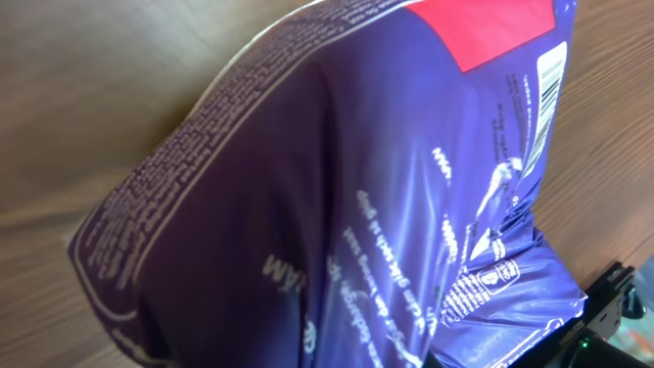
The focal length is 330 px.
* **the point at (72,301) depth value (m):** 0.150
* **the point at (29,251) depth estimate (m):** 0.138
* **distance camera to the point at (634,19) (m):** 0.309
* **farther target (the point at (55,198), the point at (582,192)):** point at (582,192)
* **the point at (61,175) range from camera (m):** 0.136
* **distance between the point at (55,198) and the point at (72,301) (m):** 0.049
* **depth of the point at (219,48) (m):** 0.152
